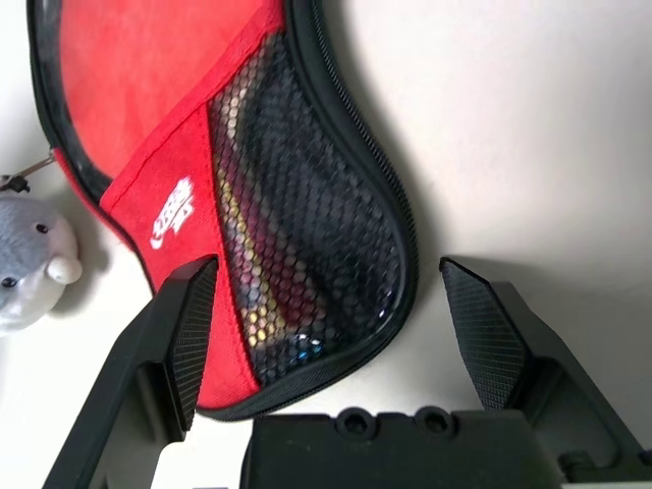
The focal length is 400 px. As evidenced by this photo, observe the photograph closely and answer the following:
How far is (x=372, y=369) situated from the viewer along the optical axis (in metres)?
0.15

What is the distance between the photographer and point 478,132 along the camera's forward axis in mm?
125

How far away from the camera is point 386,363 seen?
144 mm

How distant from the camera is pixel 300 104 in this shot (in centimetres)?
14.0

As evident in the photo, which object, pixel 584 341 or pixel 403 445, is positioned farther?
pixel 584 341

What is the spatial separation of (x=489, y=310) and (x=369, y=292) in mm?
43

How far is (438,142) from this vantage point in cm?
13.1

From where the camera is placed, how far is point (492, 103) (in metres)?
0.12

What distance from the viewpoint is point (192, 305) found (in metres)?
0.09

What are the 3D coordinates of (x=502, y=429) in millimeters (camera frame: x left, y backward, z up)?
(-30, -66, -31)

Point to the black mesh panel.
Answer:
(305,233)

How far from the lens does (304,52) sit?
135mm

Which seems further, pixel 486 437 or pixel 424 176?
pixel 424 176

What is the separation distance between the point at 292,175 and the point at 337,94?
32 millimetres

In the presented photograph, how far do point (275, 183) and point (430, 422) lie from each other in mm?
101

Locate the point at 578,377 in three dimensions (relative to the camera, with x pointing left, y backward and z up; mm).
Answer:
(-52, -80, -27)
